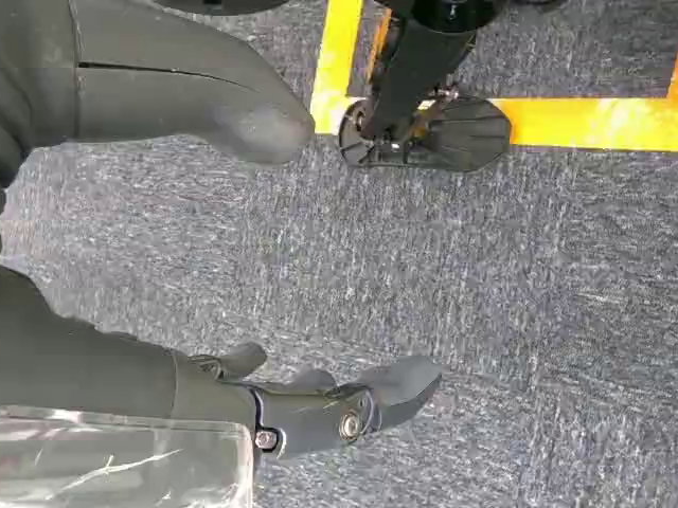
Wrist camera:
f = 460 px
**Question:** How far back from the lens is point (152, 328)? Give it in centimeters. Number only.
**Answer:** 91.7

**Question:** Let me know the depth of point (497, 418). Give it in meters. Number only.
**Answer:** 0.639

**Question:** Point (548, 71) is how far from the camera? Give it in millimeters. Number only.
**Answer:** 639

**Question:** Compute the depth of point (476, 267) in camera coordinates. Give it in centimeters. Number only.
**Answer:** 66.2

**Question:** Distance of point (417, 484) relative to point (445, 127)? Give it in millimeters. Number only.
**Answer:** 522

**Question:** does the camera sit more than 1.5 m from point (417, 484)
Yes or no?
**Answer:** No.

